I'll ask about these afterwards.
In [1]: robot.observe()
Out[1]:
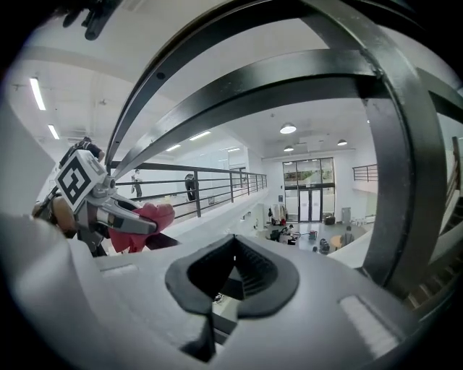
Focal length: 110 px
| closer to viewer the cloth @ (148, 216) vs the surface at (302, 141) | The cloth @ (148, 216) |
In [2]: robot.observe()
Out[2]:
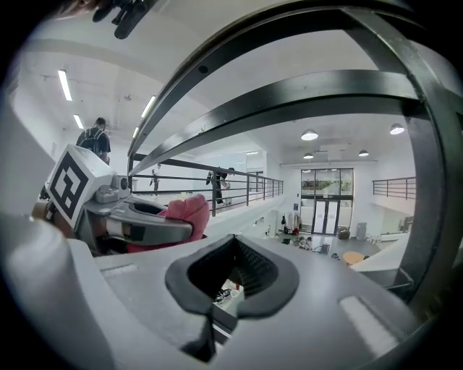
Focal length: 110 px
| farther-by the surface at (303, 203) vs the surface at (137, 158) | 17.4 feet |
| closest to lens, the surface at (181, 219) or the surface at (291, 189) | The surface at (181, 219) |
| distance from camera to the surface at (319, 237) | 17.1 feet |
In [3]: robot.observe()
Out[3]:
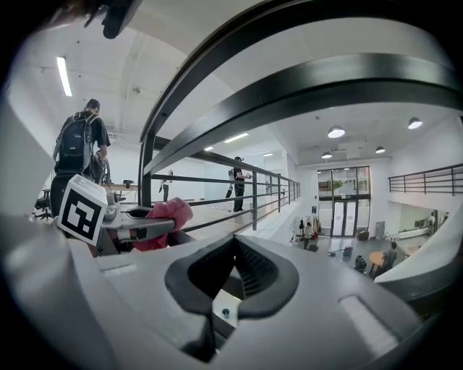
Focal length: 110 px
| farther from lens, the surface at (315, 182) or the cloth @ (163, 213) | The surface at (315, 182) |
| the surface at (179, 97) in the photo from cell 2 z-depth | 0.9 feet |
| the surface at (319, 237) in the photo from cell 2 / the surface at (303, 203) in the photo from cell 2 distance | 7.8 feet |
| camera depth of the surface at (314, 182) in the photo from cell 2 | 19.5 feet |
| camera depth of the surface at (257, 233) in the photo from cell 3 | 4.2 feet |
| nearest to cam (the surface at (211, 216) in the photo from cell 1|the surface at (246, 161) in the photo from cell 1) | The surface at (211, 216) in the photo from cell 1 |
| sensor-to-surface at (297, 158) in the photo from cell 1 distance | 20.2 feet |
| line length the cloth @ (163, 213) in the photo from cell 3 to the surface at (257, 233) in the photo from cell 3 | 4.3 feet |
